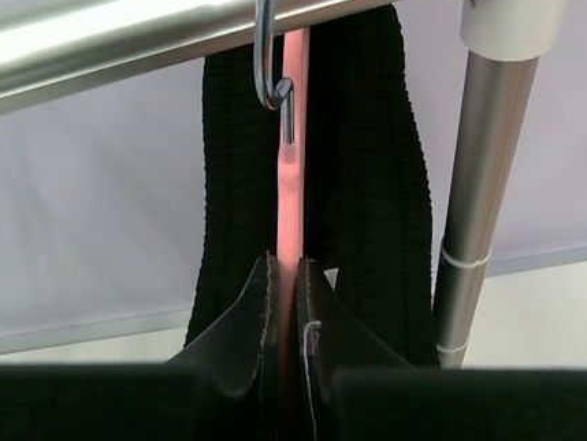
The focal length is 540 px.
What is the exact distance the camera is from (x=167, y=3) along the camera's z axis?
0.345ft

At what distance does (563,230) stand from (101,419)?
64.7cm

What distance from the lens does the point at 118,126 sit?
41.2cm

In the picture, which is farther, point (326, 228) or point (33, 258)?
point (33, 258)

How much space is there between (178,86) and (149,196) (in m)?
0.124

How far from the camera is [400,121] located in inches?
6.79

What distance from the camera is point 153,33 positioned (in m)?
0.106

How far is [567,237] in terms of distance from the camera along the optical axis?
1.994 feet

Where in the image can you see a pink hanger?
[293, 149]

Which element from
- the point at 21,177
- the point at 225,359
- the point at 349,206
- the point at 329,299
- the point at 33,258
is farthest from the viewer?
the point at 33,258

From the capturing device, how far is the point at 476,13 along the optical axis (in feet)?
0.452

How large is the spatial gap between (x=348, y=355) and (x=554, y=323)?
563 mm

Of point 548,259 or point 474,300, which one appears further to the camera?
point 548,259

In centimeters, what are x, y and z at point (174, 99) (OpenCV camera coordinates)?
(-8.9, -9.1, 39.9)

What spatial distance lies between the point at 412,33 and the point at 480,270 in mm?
213

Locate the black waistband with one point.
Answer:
(375, 145)

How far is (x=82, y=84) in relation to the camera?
0.354ft

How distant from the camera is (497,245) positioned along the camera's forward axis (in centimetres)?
60.2

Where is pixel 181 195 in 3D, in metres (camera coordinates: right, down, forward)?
(-0.101, -0.023, 0.481)
